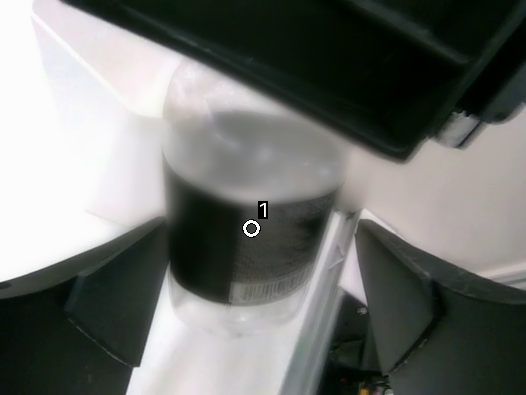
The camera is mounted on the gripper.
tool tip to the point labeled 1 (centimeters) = 4.4
